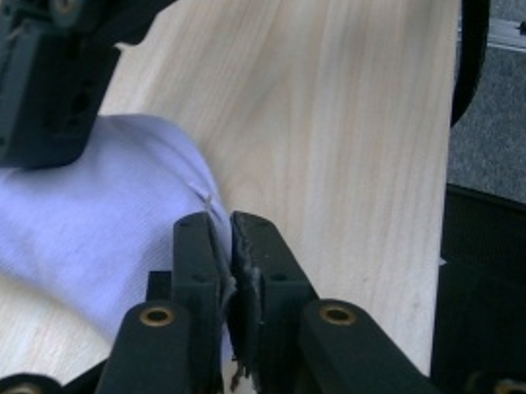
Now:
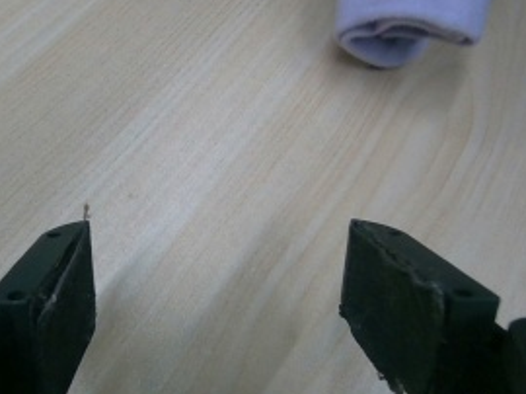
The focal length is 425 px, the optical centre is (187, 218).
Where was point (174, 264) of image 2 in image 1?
out of view
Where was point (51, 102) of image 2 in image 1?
out of view
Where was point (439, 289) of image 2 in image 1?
on the gripper
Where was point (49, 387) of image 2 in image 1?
on the gripper
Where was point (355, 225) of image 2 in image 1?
on the gripper
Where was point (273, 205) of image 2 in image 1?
out of view
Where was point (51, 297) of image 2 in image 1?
on the gripper
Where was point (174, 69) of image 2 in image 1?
out of view
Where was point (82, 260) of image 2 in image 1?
on the gripper
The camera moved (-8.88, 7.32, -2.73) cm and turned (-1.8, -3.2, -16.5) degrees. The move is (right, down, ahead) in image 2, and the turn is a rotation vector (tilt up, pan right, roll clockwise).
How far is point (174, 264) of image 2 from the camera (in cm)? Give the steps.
Match in image 1: out of view, so can't triangulate
Depth ≈ 12.3 cm
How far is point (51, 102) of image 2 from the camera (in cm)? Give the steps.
Match in image 1: out of view, so can't triangulate
Depth ≈ 14.3 cm
